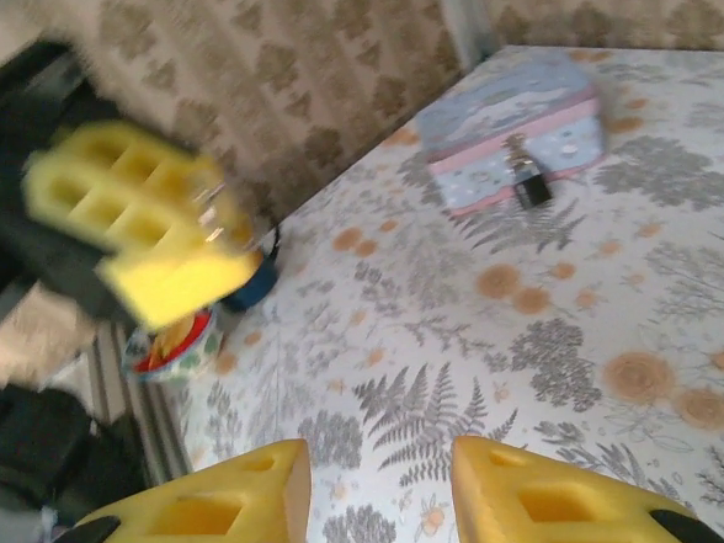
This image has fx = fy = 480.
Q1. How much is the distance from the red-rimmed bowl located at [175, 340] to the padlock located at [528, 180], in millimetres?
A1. 397 millimetres

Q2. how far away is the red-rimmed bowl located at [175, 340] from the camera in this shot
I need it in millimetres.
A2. 505 millimetres

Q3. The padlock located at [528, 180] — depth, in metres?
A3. 0.473 metres

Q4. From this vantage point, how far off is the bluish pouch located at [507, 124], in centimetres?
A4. 46.8 centimetres

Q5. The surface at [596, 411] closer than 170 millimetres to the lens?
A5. no

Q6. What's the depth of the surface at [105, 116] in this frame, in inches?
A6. 6.0 inches

